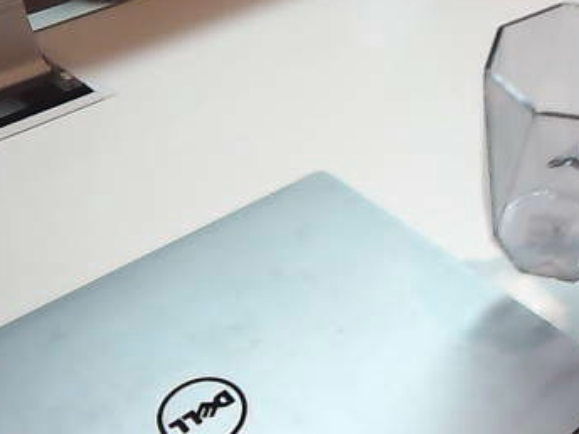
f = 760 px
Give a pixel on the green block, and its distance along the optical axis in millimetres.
Not in frame
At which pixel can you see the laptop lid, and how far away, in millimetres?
(x=271, y=370), 358 millimetres
